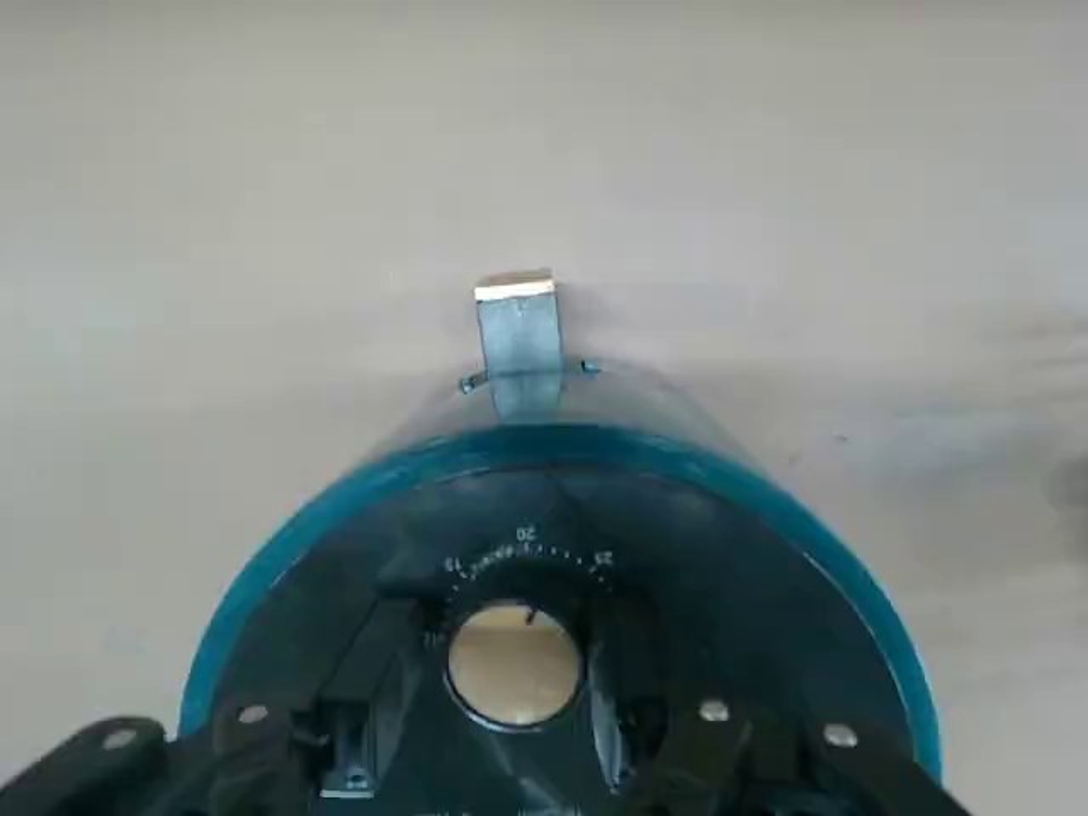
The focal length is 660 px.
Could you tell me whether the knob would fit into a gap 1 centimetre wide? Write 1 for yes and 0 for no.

0

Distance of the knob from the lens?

about 14.8 centimetres

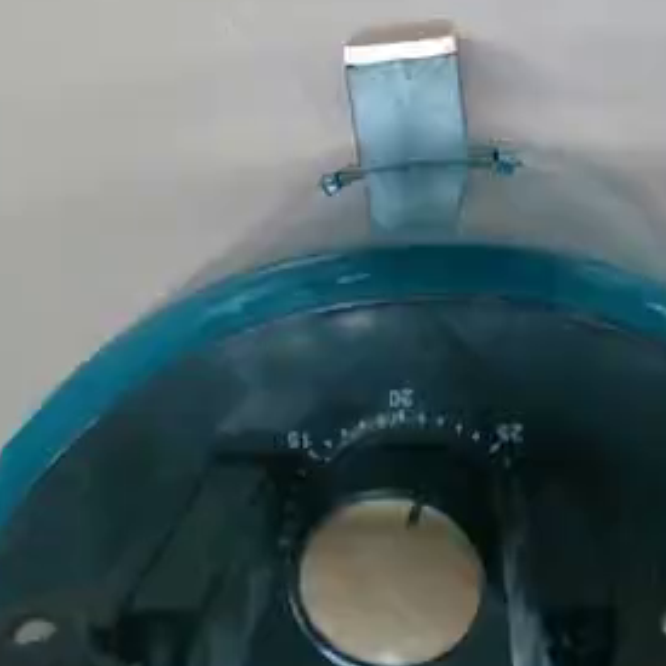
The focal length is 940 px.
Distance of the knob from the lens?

about 15.0 centimetres

